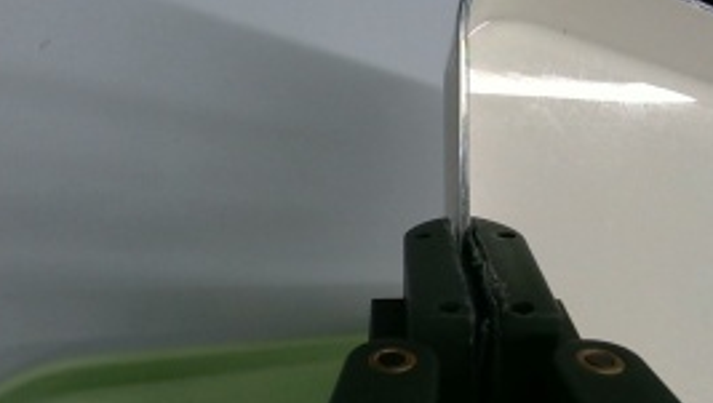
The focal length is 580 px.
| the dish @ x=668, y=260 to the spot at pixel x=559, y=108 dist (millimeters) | 47 |
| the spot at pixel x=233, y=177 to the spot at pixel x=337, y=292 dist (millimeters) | 54 |
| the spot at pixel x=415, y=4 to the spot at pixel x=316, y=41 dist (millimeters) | 80 |
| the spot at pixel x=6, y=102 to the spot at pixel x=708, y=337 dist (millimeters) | 198 |
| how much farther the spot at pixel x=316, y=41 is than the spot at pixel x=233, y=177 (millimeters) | 50 |
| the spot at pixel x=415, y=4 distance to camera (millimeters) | 307 |
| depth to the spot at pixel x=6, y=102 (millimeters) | 171 |
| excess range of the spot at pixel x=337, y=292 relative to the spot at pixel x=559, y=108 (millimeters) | 69 |
